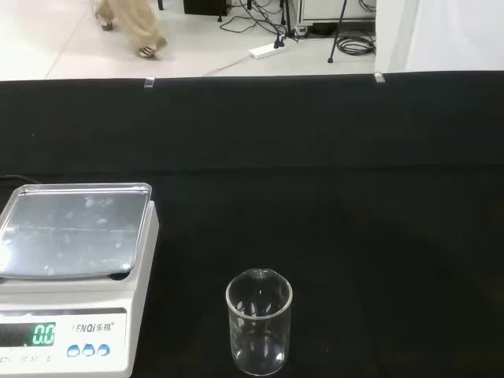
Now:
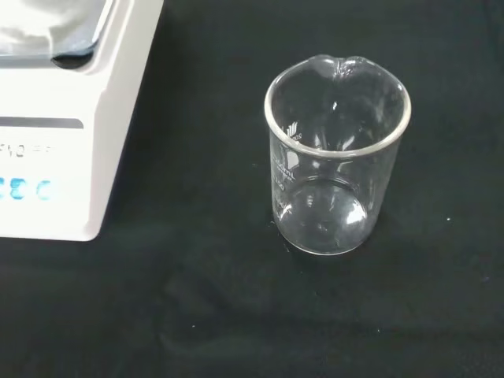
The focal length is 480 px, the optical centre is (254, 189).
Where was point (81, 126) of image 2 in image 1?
[125, 311]
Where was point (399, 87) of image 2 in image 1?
[286, 283]
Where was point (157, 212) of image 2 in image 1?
[164, 359]
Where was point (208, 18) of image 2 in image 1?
[186, 238]
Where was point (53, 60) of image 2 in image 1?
[109, 276]
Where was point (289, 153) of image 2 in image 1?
[238, 318]
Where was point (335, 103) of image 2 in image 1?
[260, 291]
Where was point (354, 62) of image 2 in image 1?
[267, 271]
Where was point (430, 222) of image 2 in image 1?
[317, 352]
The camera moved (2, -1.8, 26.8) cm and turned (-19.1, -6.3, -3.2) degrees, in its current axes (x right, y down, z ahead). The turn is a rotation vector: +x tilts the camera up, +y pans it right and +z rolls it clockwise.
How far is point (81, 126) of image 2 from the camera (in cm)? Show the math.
In image 1: (125, 311)
Lens distortion: small
Corrected for the turn = (125, 311) rotated by (19.1, 6.3, 3.2) degrees = (181, 142)
Disparity in x = 181 - 81 = 100 px
Pixels from centre = 181 - 254 = -73 px
Depth = (focal length * move right - pixels from centre * move ahead) / disparity = (480 * 2 - (-73) * 26.8) / 100 = (960 - (-1956.4)) / 100 = 2916.4 / 100 = 29.2 cm
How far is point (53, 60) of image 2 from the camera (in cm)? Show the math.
In image 1: (109, 276)
Lens distortion: small
Corrected for the turn = (109, 276) rotated by (19.1, 6.3, 3.2) degrees = (166, 108)
Disparity in x = 166 - 53 = 113 px
Pixels from centre = 166 - 254 = -88 px
Depth = (focal length * move right - pixels from centre * move ahead) / disparity = (480 * 2 - (-88) * 26.8) / 113 = (960 - (-2358.4)) / 113 = 3318.4 / 113 = 29.4 cm
